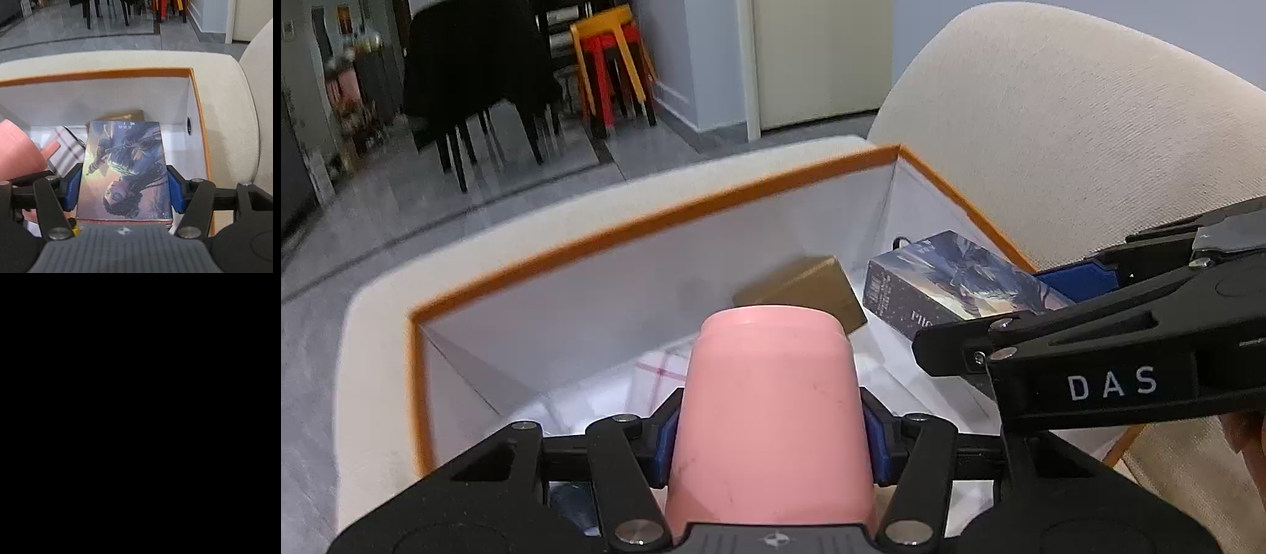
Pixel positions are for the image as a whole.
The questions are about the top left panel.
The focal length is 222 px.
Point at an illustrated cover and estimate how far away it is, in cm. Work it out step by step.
Position in the image: (126, 169)
Edge pixels: (82, 171), (167, 173)
Span in the image = √((167 - 82)² + (173 - 171)²) = 85 px
Real span ≈ 4.8 cm
Distance from the camera = focal length × real span / span in the image = 222 × 4.8 / 85 = 12.5 cm
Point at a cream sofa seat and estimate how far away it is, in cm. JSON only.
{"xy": [99, 59], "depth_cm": 43.9}
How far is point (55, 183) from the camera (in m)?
0.098
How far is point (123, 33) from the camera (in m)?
1.838
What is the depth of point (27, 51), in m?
1.802
